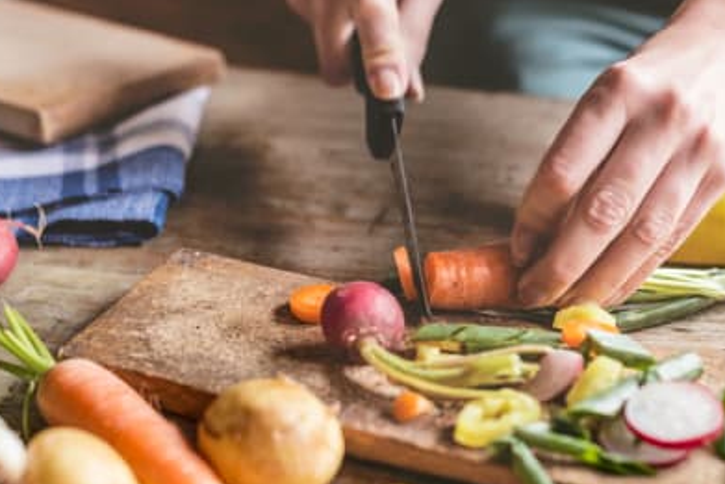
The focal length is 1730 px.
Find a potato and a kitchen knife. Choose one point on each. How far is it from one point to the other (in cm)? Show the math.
Potato: pixel (271, 442), depth ~ 74.2 cm
Kitchen knife: pixel (388, 149), depth ~ 89.4 cm
Difference across the image ~ 14.4 cm
Depth difference = 89.4 - 74.2 = 15.2 cm
Straight-line distance = sqrt(difference across the image**2 + depth difference**2) = sqrt(14.4**2 + 15.2**2) = 20.9 cm
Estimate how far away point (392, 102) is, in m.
0.887
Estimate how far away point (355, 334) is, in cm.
81.6
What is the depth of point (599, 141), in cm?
83.4
